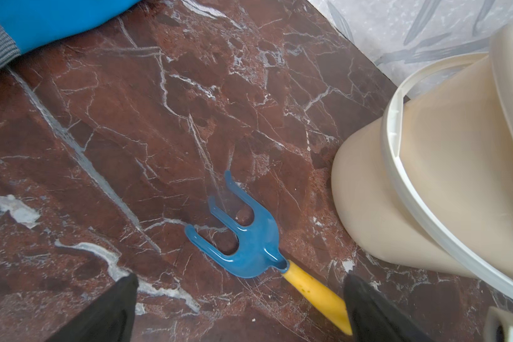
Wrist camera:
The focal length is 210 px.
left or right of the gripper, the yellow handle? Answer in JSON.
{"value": "right"}
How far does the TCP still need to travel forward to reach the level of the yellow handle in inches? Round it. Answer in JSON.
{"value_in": 3}
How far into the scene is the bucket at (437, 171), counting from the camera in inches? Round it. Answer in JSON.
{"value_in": 7}
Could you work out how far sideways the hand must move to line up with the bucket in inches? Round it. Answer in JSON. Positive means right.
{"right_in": 6}
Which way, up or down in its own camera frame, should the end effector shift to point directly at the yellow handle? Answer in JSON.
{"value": "down"}
